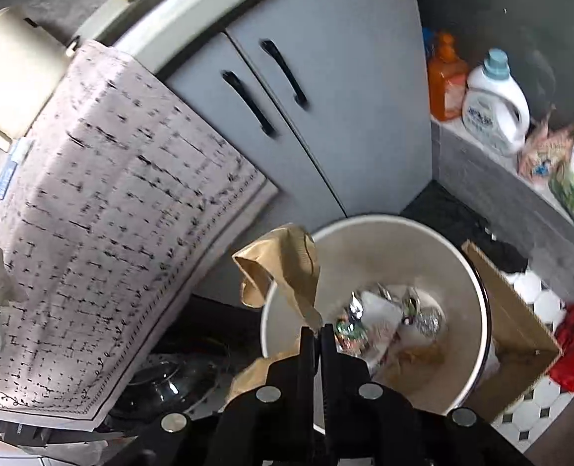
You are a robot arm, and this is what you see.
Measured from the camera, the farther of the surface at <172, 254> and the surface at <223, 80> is the surface at <172, 254>.
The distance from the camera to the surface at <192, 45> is 26.9 cm.
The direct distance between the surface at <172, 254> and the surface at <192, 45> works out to 27.8 cm.
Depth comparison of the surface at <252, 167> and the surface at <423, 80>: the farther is the surface at <423, 80>.
